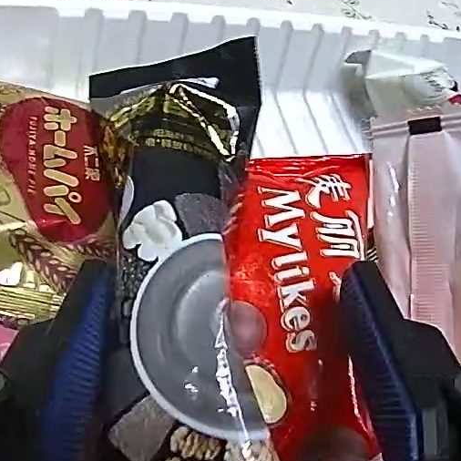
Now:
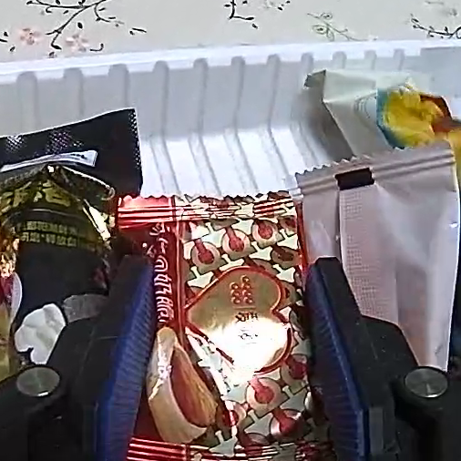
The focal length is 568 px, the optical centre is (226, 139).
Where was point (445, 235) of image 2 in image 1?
out of view
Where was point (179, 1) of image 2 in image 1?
out of view
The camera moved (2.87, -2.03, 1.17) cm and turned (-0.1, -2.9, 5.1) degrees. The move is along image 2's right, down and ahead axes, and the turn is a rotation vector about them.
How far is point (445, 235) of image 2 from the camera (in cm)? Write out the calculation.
Match in image 1: out of view, so can't triangulate
Depth by eye ≈ 12.1 cm
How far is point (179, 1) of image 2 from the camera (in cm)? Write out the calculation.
Match in image 1: out of view, so can't triangulate
Depth by eye ≈ 28.8 cm
